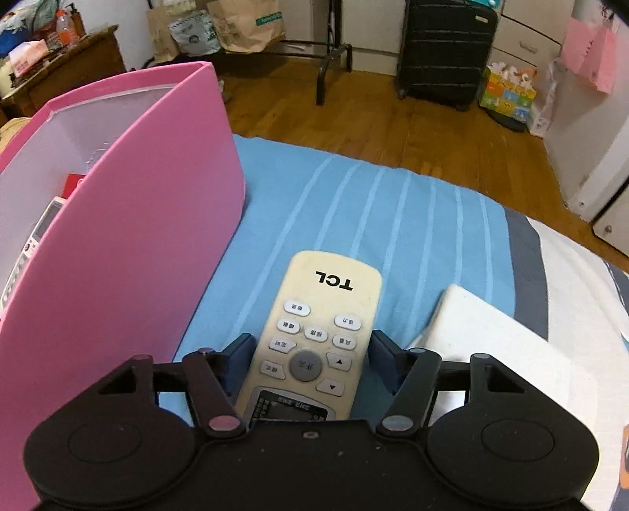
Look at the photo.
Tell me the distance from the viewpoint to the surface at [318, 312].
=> 0.131 meters
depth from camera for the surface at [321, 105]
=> 1.026 meters
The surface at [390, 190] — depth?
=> 0.220 meters
